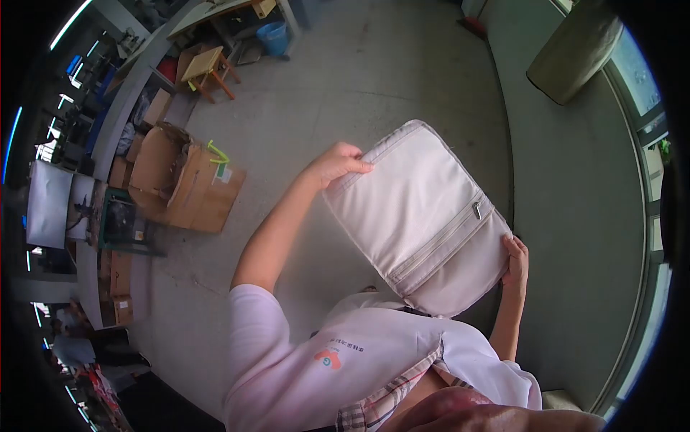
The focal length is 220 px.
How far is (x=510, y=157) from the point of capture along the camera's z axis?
3.905 feet

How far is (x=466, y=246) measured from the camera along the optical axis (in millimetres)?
380

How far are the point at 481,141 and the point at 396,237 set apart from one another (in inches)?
54.49

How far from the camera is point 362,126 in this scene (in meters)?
1.414

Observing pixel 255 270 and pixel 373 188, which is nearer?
pixel 255 270

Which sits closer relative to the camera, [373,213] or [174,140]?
[373,213]

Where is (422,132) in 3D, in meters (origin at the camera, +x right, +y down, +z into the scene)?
(0.166, -0.168, 0.409)

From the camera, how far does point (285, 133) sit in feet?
5.028

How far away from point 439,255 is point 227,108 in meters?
2.094

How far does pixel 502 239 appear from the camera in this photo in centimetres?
35.6

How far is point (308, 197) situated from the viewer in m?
0.330

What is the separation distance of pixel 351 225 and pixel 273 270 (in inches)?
6.02

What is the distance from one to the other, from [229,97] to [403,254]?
2053 millimetres

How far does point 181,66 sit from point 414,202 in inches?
105.94

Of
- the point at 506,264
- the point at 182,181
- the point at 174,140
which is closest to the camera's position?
the point at 506,264

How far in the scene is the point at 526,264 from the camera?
1.009 feet

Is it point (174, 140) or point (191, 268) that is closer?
point (174, 140)

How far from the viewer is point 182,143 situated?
4.055ft

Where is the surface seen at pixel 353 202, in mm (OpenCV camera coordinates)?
(21, -20, 374)

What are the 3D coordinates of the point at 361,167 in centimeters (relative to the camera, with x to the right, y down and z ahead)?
(3.3, -7.7, 35.3)

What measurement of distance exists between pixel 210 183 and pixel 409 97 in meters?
1.455

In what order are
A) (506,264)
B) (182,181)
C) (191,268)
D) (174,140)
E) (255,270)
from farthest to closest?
(191,268) > (174,140) > (182,181) > (506,264) > (255,270)

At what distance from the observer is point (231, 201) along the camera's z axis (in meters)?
1.418
